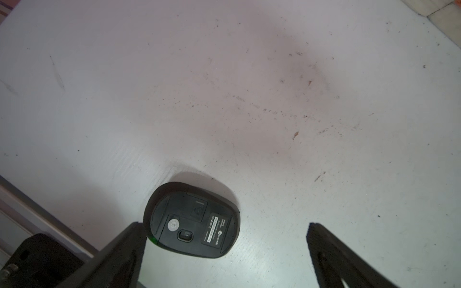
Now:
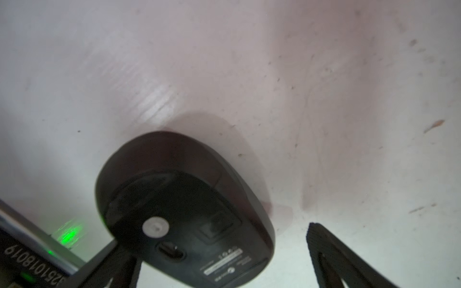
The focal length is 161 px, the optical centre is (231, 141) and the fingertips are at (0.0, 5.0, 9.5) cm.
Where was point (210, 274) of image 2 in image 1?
[211, 240]
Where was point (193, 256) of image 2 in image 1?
[196, 233]
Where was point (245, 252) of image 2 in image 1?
[220, 217]
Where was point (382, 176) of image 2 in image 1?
[287, 166]
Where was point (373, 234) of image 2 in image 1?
[303, 201]
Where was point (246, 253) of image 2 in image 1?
[220, 217]
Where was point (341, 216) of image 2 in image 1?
[278, 195]
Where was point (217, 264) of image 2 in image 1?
[210, 232]
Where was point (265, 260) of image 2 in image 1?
[232, 217]
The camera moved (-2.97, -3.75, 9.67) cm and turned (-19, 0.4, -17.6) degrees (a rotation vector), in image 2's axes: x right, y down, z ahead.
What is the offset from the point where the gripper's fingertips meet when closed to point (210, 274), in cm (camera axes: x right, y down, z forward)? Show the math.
In image 1: (211, 240)
Lens distortion: small
Corrected for the turn = (211, 240) rotated by (19, -0.4, 17.6) degrees = (194, 169)
Parallax in y = 169 - 274 = -105 px
Pixels from centre = 169 - 141 = 28 px
Depth = (focal length × move down - pixels from centre × move ahead) / parallax = (161 × (-3.75) - 28 × 9.67) / (-105) = (-603.75 - 270.76) / (-105) = -874.51 / (-105) = 8.3 cm
Right of the camera ≈ -1.1 cm
Down from the camera ≈ 6.5 cm
From the fingertips = (right, down, depth) - fingertips = (-1.1, 6.5, 8.3) - (0.0, 5.0, 9.5) = (-1.1, 1.5, -1.2) cm
Would closing now pinch that exact spot? yes
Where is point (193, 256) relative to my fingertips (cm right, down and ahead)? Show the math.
In image 1: (196, 233)
Lens distortion: small
Corrected for the turn = (196, 233) rotated by (19, -0.4, 17.6) degrees = (183, 160)
Parallax in y = 160 - 256 = -96 px
Pixels from centre = 160 - 141 = 19 px
Depth = (focal length × move down - pixels from centre × move ahead) / parallax = (161 × (-3.75) - 19 × 9.67) / (-96) = (-603.75 - 183.73) / (-96) = -787.48 / (-96) = 8.2 cm
Right of the camera ≈ -1.9 cm
Down from the camera ≈ 5.5 cm
From the fingertips = (right, down, depth) - fingertips = (-1.9, 5.5, 8.2) - (0.0, 5.0, 9.5) = (-1.9, 0.5, -1.3) cm
Would closing now pinch that exact spot? yes
